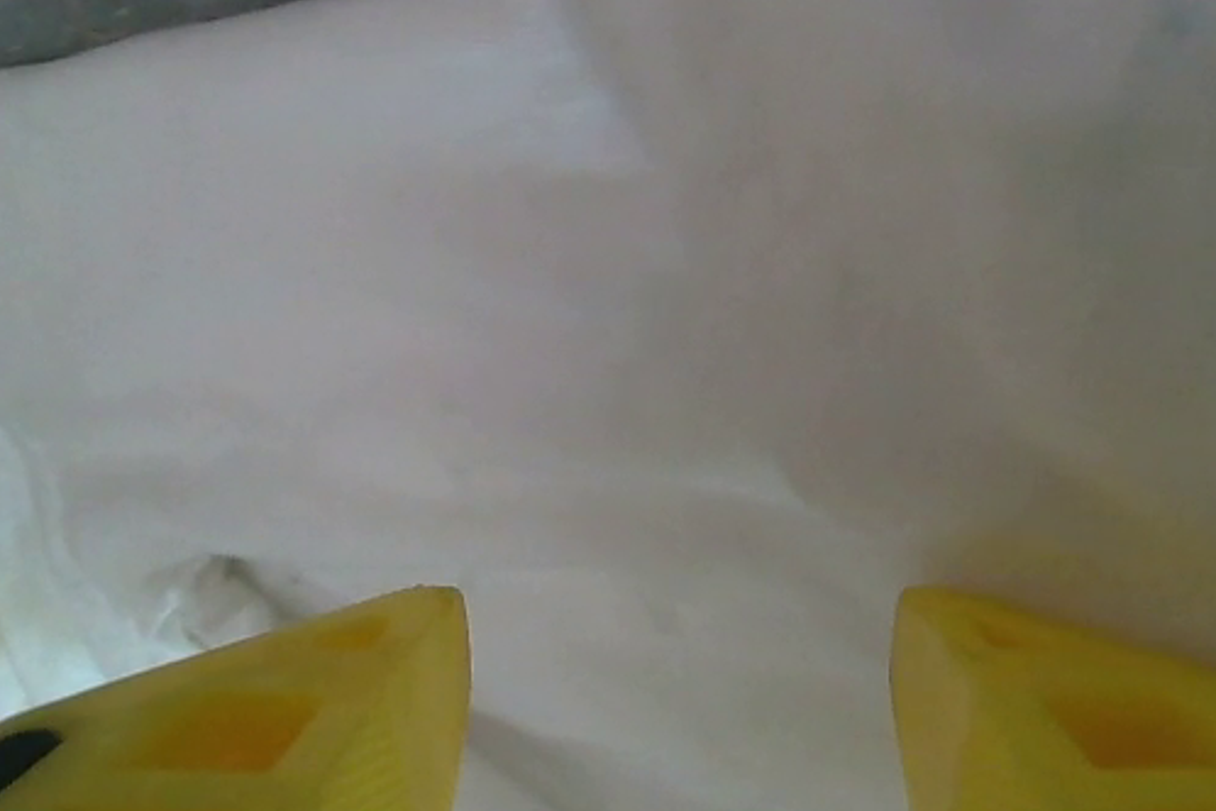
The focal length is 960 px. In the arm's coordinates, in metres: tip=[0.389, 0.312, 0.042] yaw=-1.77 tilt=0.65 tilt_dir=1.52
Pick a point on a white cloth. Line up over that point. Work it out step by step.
White cloth: pixel (682, 279)
Spot straight below the gripper: (779, 523)
Offset right in the picture ≈ -0.013 m
Offset up in the picture ≈ 0.027 m
Picture right, in the arm's axes = (cos(yaw), sin(yaw)) = (cos(-1.77), sin(-1.77)) = (-0.198, -0.980)
Picture up, in the arm's axes = (-sin(yaw), cos(yaw)) = (0.980, -0.198)
Move = offset right · picture right + offset up · picture up = -0.013 · (-0.198, -0.980) + 0.027 · (0.980, -0.198) = (0.029, 0.007) m
Target = tip + move = (0.389, 0.312) + (0.029, 0.007) = (0.418, 0.319) m
Distance to move = √(0.029² + 0.007²) = 0.030 m
Already lined up (within 0.02 m)? 0.030 ≥ 0.02, so no
